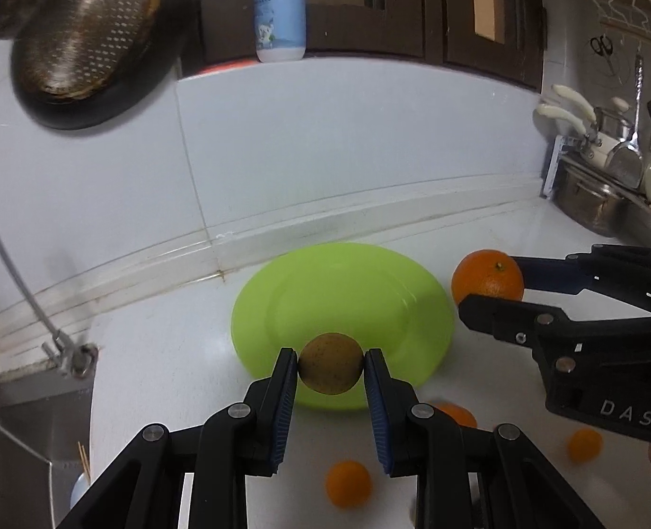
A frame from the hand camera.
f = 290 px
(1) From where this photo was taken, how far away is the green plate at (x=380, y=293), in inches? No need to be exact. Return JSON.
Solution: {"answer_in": 12}
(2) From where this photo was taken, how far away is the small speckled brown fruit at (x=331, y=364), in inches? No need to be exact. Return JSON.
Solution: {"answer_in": 4}
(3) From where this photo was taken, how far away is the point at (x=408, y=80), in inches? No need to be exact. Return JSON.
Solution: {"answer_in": 13}
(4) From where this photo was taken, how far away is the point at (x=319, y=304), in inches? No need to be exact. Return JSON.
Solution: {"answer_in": 12}
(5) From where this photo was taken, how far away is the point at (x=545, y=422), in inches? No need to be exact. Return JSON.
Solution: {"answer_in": 7}
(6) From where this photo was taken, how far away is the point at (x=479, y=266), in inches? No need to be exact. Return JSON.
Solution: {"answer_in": 5}
